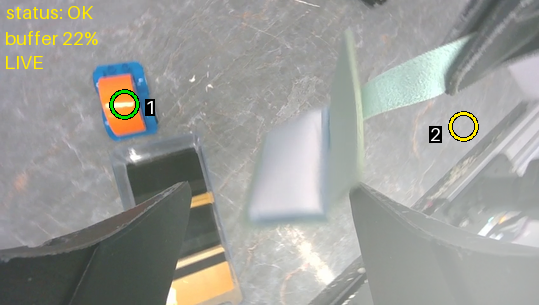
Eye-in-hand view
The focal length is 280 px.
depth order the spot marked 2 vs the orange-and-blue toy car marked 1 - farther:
the spot marked 2
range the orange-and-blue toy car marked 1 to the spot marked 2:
57 cm
